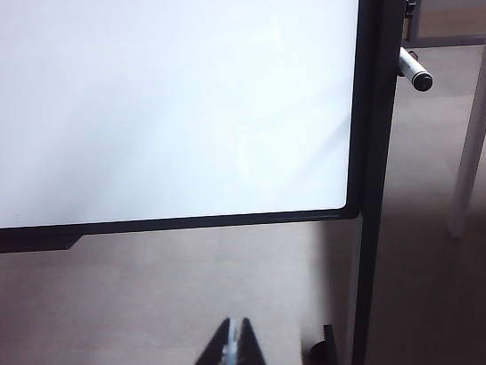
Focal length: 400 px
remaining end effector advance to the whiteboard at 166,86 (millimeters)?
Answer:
305
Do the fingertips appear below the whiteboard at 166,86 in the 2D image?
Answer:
yes
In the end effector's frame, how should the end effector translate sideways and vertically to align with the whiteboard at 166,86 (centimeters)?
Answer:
left by 10.1; down by 5.6
